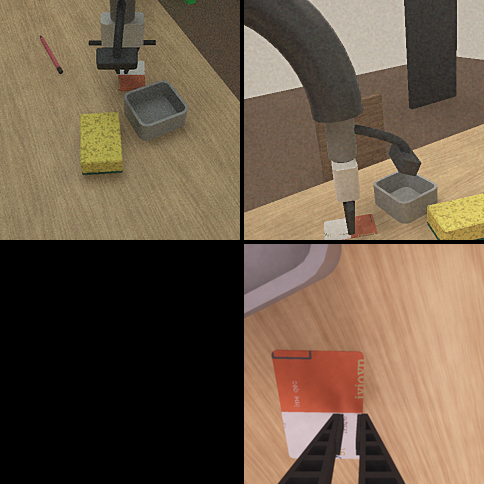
In camera coordinates, the card located at (319,394) has a depth of 13.4 cm.
The surface at (272,371) sits 12.8 cm from the camera.
The depth of the surface at (360,314) is 11.4 cm.
The depth of the surface at (454,464) is 16.1 cm.
The camera is separated from the surface at (378,388) by 13.3 cm.
The z-distance from the camera to the surface at (359,376) is 12.9 cm.
